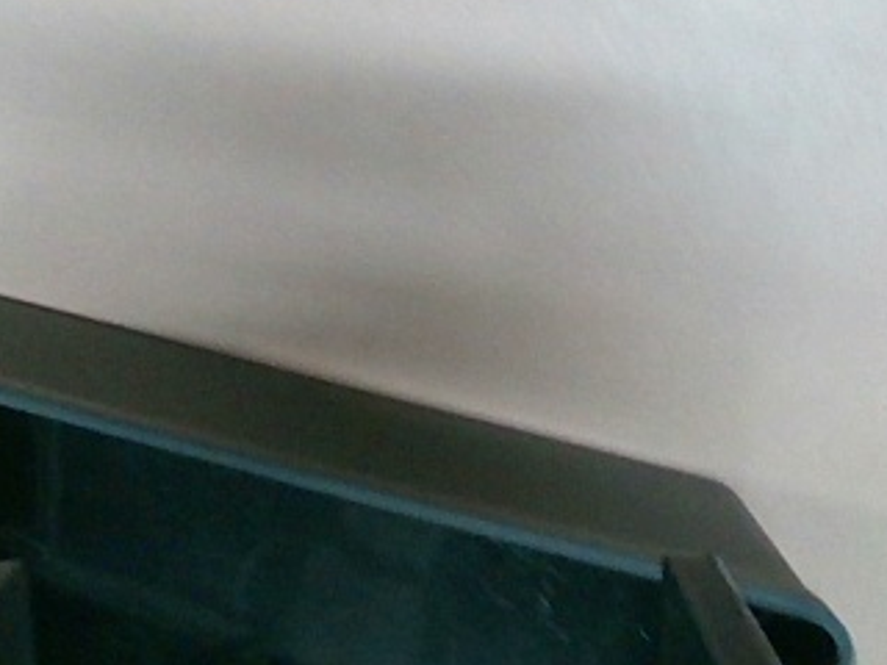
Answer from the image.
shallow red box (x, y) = Not in the image
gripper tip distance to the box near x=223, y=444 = 10.8 centimeters
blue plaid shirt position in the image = No blue plaid shirt in view
